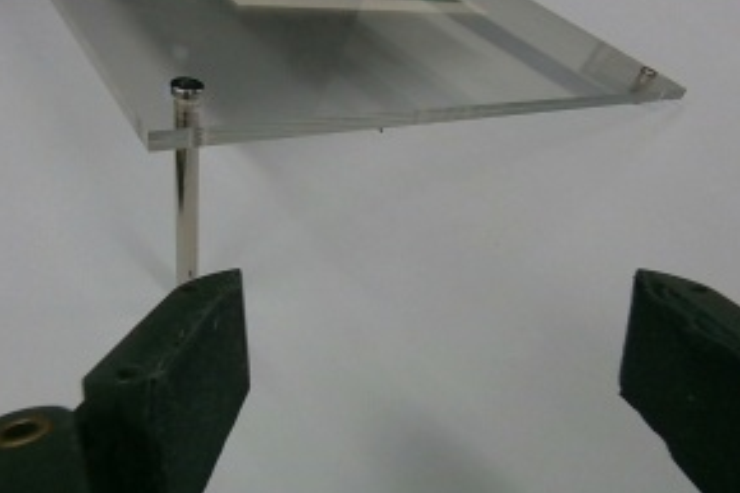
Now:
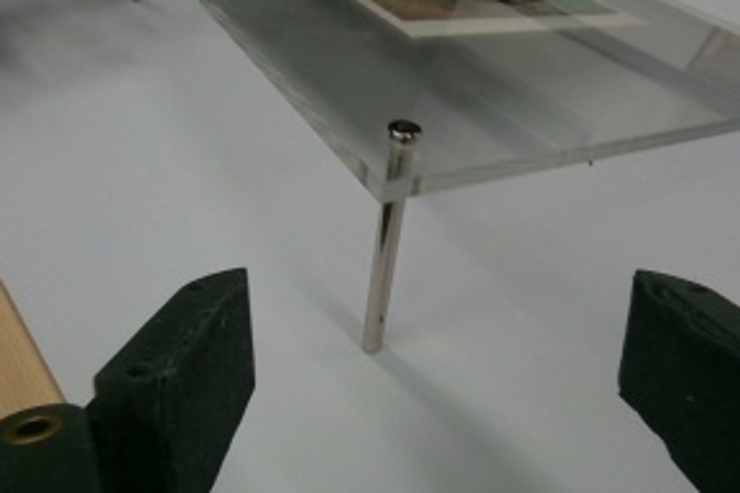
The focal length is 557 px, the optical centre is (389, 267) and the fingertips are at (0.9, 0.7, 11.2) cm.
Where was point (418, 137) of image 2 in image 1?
[201, 94]
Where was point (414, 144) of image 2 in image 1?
[196, 100]
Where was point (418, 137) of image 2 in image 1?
[201, 94]
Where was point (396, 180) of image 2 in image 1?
[176, 133]
